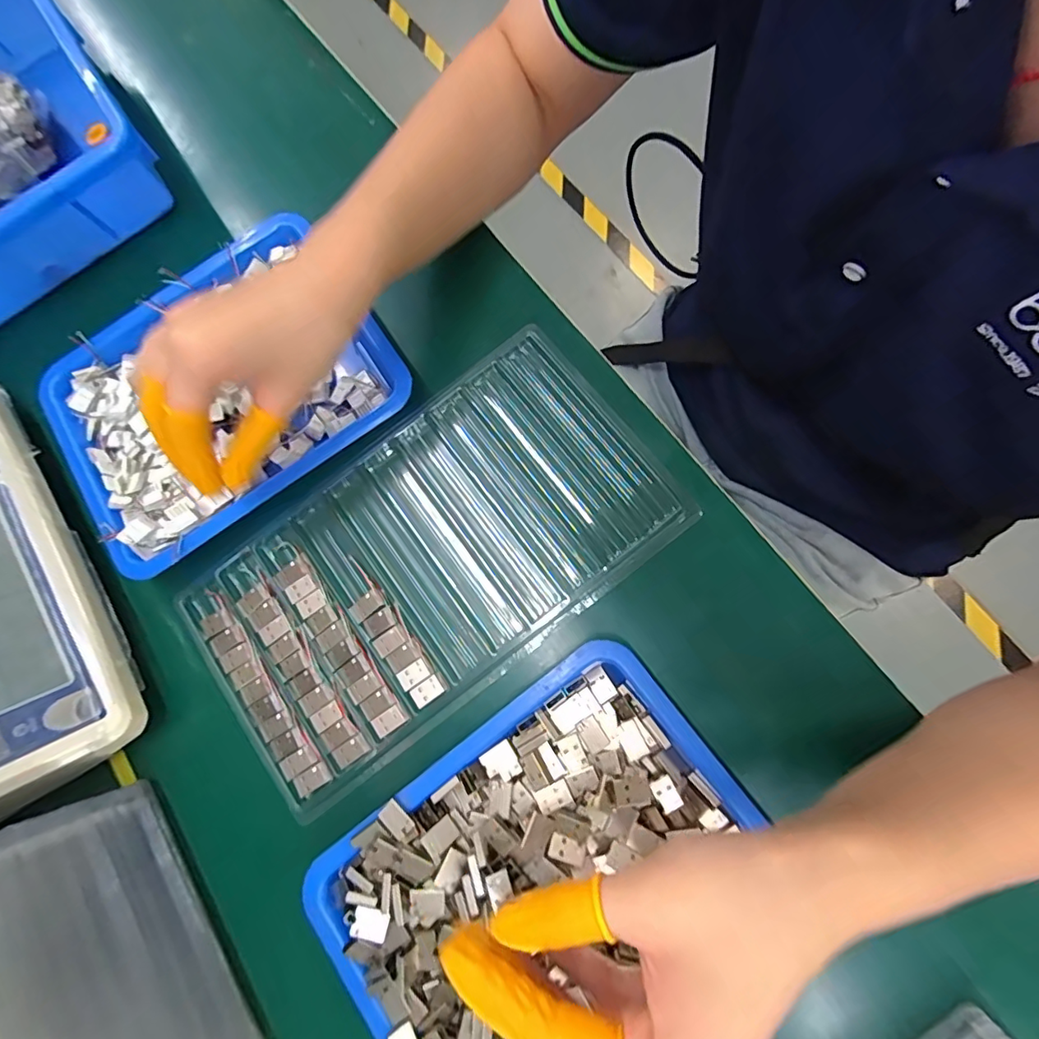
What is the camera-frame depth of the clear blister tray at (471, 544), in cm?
31.9
